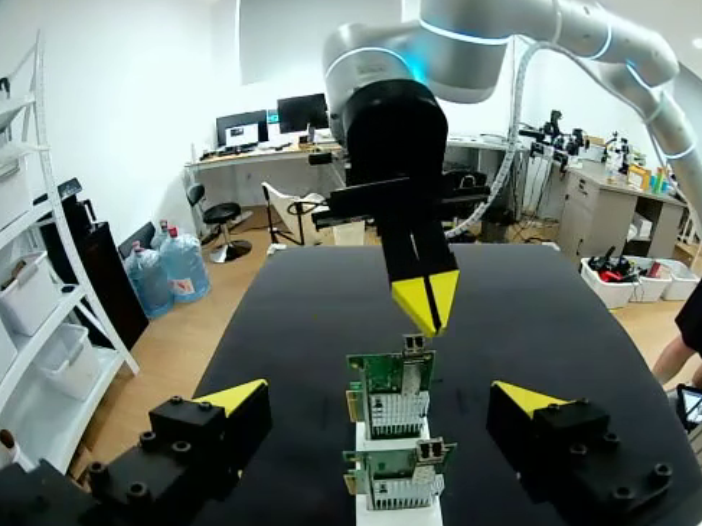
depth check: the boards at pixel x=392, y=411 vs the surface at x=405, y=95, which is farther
the boards at pixel x=392, y=411

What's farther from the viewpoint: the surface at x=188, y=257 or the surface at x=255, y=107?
the surface at x=255, y=107

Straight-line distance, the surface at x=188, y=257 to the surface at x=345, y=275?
60.6 in

